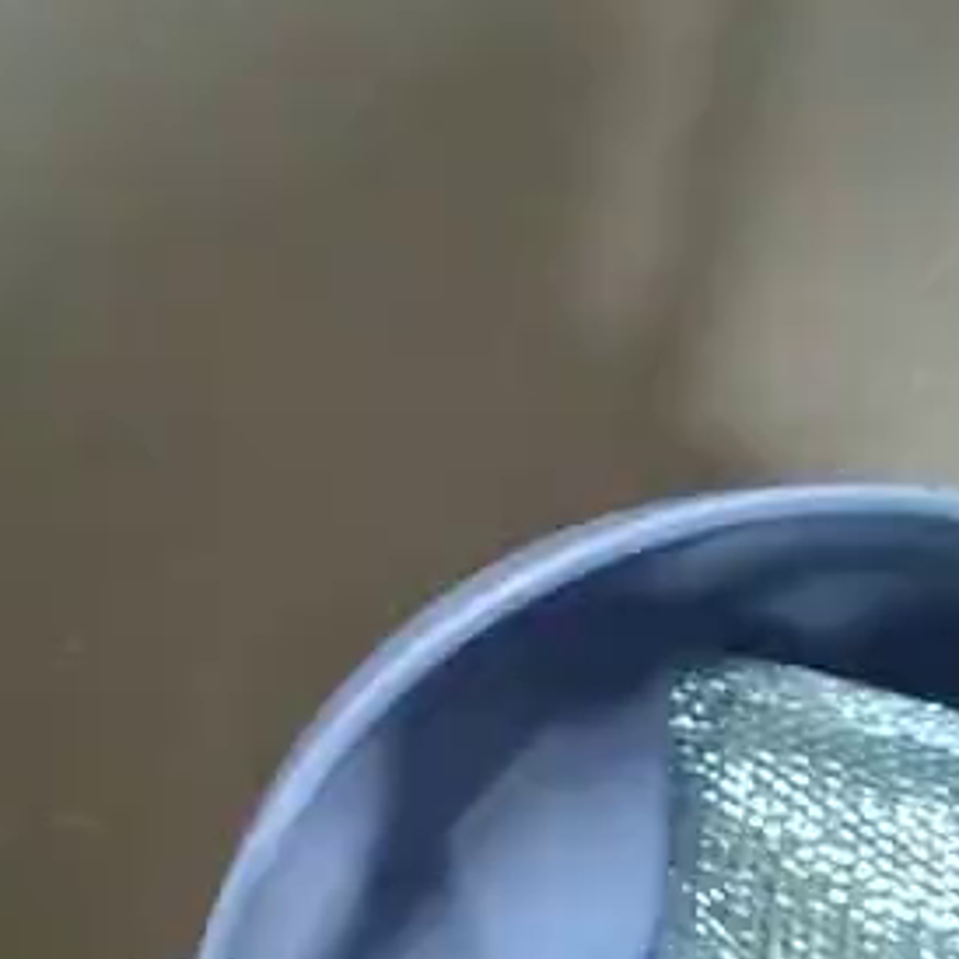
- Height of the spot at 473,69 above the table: 0.0 centimeters
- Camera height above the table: 17.7 centimeters
